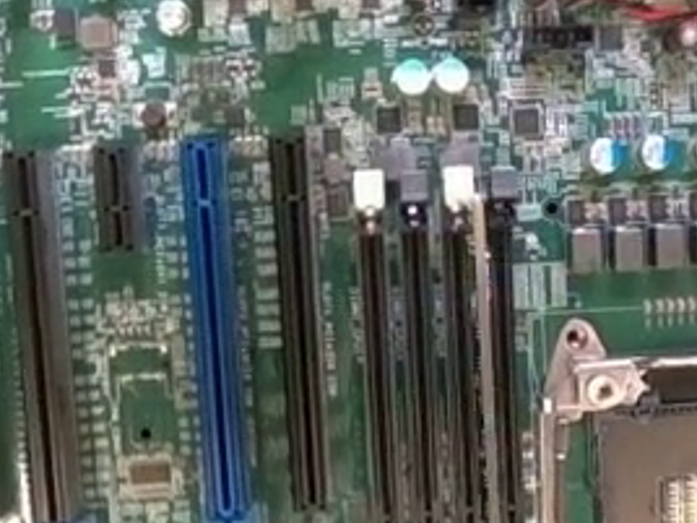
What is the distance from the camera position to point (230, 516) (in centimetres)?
24.5

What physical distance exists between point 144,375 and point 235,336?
25mm

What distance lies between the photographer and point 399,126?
0.819 feet

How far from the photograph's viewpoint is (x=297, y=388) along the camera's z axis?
0.805 ft

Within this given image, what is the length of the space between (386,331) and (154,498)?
71 millimetres

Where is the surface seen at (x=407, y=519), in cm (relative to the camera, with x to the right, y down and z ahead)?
(1.5, 6.4, 25.4)

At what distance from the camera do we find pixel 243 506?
0.813ft

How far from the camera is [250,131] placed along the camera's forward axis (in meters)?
0.251

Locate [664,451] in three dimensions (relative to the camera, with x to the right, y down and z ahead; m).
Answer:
(0.080, 0.048, 0.253)

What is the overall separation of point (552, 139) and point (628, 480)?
0.288 feet

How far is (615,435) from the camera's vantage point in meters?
0.252

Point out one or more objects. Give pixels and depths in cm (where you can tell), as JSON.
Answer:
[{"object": "red cable", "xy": [690, 11]}, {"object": "empty CPU socket", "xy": [690, 495], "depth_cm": 25.3}, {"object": "ram", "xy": [495, 388], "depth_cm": 25.2}]

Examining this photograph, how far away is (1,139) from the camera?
251 millimetres

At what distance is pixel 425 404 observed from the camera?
9.86 inches
